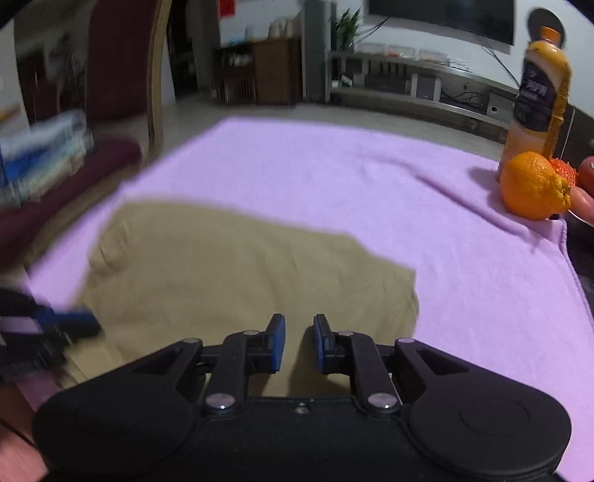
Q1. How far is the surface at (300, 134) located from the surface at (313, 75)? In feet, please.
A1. 6.4

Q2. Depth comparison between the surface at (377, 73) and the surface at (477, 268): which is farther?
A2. surface at (377, 73)

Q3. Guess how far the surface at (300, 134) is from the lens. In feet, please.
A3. 1.5

